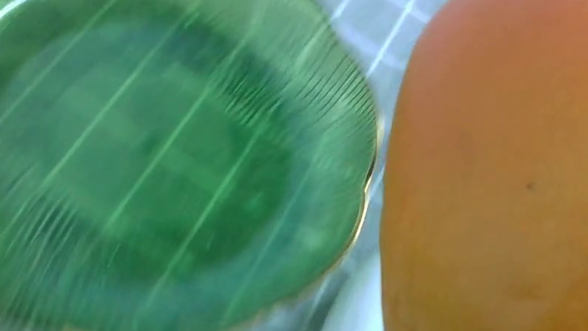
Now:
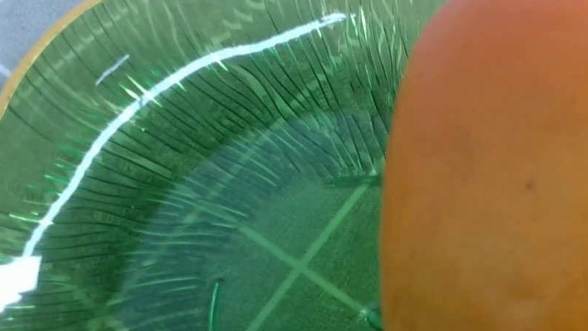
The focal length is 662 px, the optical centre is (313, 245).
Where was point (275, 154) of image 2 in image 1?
[90, 58]
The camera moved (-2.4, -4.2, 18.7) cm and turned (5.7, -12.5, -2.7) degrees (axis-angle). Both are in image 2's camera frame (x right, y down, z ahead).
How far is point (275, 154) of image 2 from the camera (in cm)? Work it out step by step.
Match in image 1: (90, 58)
Lens distortion: small
Corrected for the turn = (90, 58) rotated by (-5.7, 12.5, 2.7) degrees = (252, 128)
Shift in y = 128 - 154 = -26 px
Pixels from centre = 128 - 245 = -117 px
Depth = (focal length × move down - pixels from centre × move ahead) / shift = (662 × (-4.2) - (-117) × 18.7) / (-26) = (-2780.4 - (-2187.9)) / (-26) = -592.5 / (-26) = 22.8 cm
